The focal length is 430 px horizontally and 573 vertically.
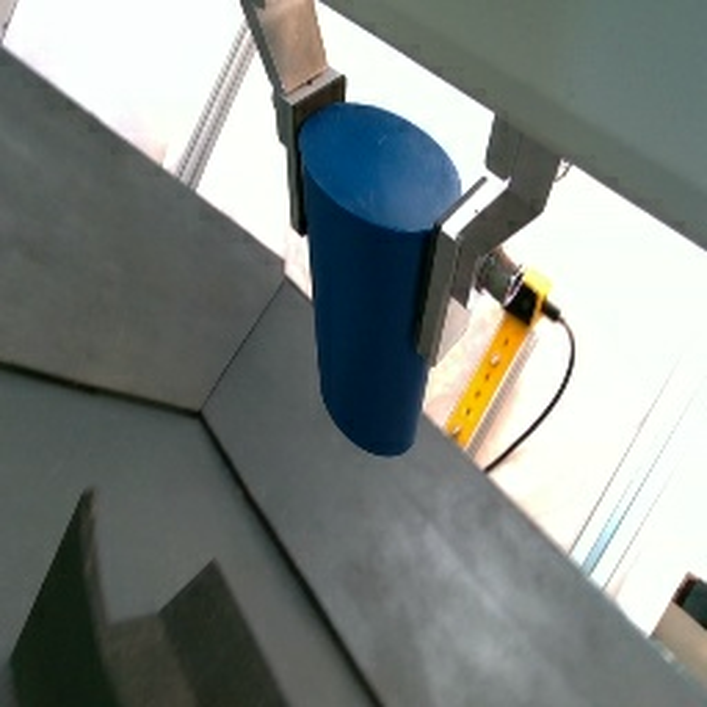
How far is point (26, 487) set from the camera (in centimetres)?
28.0

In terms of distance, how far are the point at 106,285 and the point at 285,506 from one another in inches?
9.45

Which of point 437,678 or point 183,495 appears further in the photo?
point 183,495

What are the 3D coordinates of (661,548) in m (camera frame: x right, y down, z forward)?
(0.316, 0.144, 0.428)

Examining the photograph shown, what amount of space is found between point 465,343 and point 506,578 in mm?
261

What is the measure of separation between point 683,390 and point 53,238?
0.62 metres

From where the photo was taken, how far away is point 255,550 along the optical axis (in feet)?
1.28

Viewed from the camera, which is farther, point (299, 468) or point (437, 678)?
point (299, 468)

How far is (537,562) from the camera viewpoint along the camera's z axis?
0.40 m

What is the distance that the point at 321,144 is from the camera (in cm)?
12.6

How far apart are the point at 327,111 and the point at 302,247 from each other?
0.65 meters

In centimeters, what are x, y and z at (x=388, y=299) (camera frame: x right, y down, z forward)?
(1.2, -1.2, 12.4)

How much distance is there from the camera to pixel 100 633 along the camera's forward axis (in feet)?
0.57

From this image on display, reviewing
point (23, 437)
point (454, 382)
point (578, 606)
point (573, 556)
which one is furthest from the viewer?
point (454, 382)

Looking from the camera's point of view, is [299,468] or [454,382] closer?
[299,468]

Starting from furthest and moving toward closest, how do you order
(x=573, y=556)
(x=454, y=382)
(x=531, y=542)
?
(x=454, y=382)
(x=573, y=556)
(x=531, y=542)

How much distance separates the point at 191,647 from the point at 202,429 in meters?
0.26

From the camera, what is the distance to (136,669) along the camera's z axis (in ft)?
0.76

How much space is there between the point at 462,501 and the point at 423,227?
1.196ft

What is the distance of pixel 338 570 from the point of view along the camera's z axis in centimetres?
39.2

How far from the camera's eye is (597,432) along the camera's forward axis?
1.613 ft

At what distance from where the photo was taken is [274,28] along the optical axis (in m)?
0.12

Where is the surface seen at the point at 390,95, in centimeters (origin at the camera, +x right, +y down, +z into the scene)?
(7.6, -32.5, 71.4)
